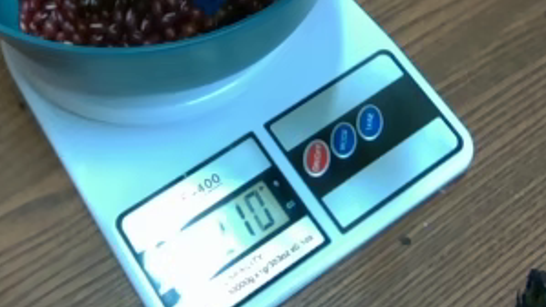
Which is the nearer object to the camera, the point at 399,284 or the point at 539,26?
the point at 399,284

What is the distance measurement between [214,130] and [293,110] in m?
0.035

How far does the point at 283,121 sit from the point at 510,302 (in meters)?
0.117

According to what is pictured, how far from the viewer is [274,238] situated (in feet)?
0.789

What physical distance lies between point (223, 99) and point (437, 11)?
0.424ft

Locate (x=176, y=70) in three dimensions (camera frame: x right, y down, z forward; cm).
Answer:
(-3.2, -2.7, 19.1)

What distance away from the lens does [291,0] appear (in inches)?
7.14

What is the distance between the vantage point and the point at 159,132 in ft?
0.824

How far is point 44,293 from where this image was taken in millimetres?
246

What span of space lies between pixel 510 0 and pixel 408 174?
0.403 feet

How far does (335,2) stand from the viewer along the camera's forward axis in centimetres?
27.8

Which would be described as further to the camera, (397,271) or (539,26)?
(539,26)

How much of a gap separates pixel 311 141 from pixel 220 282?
2.73 inches

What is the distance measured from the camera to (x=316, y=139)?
0.835ft

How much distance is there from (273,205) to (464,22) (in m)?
0.143

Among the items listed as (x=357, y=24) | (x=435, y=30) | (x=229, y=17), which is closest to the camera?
(x=229, y=17)

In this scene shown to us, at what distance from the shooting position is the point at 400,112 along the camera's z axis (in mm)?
261

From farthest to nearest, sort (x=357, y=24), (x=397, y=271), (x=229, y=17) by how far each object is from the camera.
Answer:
(x=357, y=24) > (x=397, y=271) > (x=229, y=17)

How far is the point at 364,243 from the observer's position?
0.816 ft

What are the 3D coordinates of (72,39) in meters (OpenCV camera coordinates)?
(-0.080, -0.046, 0.230)

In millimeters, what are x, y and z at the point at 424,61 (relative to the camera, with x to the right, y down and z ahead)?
(74, -46, 294)

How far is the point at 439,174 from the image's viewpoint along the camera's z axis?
25.5 centimetres
